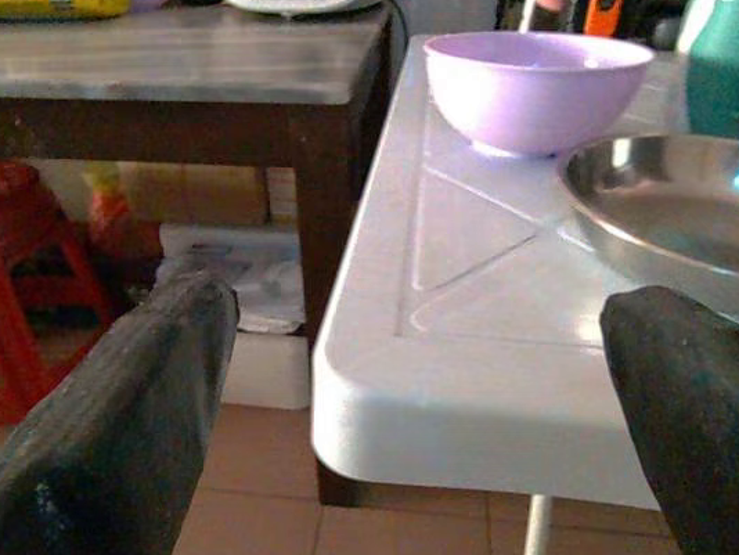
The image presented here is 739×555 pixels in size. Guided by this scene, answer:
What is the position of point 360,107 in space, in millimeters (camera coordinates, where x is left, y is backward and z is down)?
(10, -601, -184)

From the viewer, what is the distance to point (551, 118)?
0.321m

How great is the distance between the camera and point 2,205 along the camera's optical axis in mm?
888

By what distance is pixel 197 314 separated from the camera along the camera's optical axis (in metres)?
0.083

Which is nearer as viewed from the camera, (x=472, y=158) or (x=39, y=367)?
(x=472, y=158)

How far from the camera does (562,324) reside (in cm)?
20.9

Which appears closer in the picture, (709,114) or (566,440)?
(566,440)

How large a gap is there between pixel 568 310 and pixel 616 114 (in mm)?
167

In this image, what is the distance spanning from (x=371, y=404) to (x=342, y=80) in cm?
42.9

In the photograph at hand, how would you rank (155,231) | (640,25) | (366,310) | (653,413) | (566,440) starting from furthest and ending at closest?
(155,231), (640,25), (366,310), (566,440), (653,413)

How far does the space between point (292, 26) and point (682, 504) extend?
0.825m

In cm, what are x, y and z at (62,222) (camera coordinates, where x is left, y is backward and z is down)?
(56.5, -101.6, -10.2)

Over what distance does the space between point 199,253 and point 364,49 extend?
600mm

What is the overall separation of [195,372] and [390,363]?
112mm

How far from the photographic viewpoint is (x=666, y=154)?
30.2 cm

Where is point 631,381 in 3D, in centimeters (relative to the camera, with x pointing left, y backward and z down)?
(-4.2, -9.1, 1.7)

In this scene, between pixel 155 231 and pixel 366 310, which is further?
pixel 155 231

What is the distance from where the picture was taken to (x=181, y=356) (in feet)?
0.250

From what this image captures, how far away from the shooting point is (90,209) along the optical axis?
4.005ft

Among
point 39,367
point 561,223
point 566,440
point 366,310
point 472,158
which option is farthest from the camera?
point 39,367

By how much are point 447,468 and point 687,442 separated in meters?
0.113

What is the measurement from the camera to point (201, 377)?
0.273 feet

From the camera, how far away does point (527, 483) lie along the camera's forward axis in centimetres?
17.8
